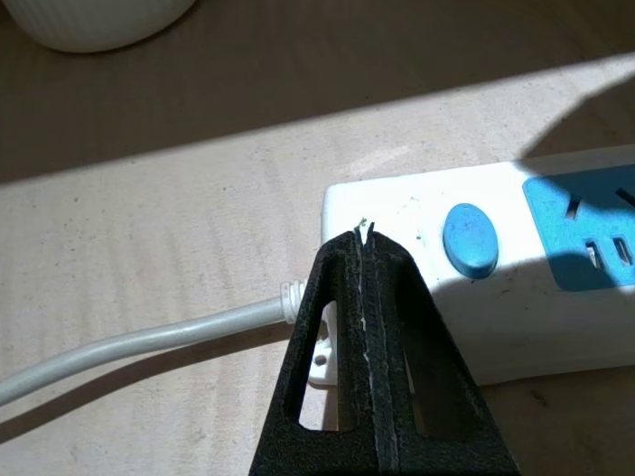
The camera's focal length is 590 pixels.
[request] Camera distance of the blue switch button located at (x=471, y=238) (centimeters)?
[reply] 13
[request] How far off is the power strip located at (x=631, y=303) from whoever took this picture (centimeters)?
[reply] 13
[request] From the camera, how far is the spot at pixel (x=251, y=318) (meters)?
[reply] 0.16
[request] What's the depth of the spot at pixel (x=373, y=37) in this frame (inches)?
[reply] 9
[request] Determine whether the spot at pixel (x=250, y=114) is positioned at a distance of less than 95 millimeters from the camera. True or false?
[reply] false
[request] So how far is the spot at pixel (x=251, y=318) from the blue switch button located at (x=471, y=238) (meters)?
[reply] 0.06
